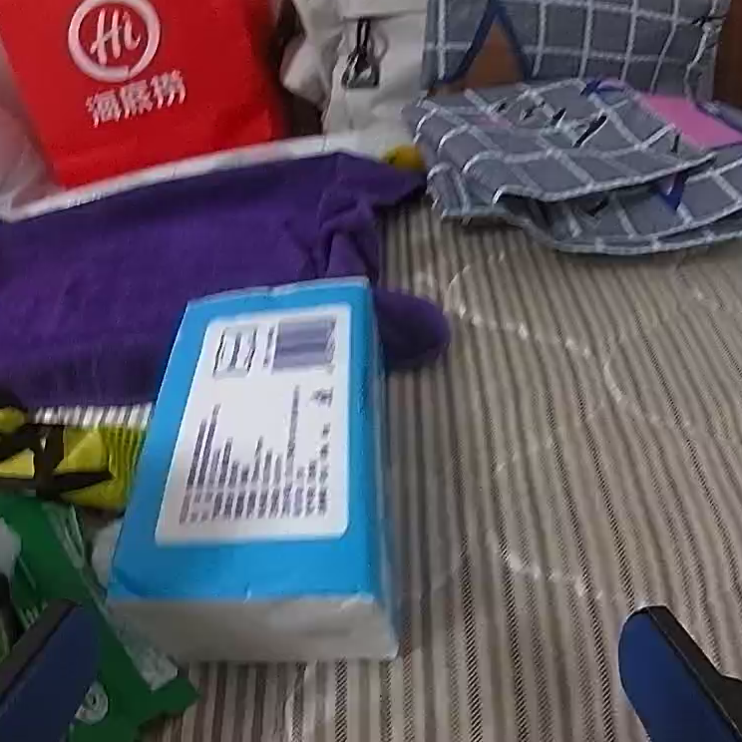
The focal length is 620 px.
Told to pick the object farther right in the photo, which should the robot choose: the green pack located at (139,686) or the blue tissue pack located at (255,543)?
the blue tissue pack

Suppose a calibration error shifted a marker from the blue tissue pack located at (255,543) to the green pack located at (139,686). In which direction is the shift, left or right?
left

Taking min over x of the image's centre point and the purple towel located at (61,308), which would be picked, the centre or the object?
the object

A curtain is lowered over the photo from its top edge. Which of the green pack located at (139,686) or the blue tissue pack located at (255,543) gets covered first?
the blue tissue pack

